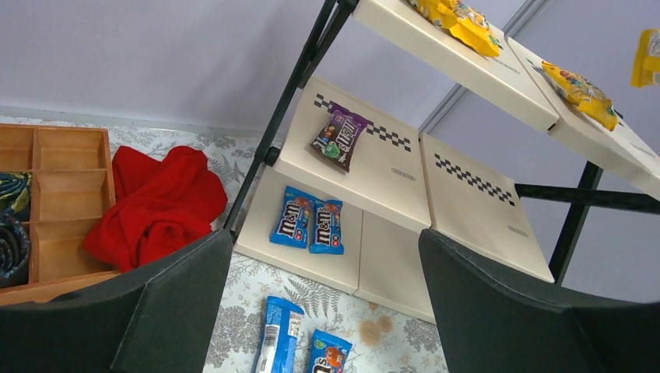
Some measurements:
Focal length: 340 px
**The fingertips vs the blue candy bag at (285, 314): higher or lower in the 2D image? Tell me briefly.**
In the 2D image, the fingertips appear higher than the blue candy bag at (285, 314).

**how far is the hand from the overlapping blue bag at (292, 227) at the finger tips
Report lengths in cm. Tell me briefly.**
Approximately 44.9 cm.

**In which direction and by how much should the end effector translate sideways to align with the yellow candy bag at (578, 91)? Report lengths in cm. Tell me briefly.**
29.2 cm to the right.

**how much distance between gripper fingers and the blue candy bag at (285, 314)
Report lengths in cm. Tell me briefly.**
About 40.5 cm from the blue candy bag at (285, 314).

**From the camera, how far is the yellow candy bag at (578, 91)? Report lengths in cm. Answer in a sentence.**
It's about 38.8 cm away.

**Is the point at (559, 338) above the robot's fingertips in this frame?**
No.

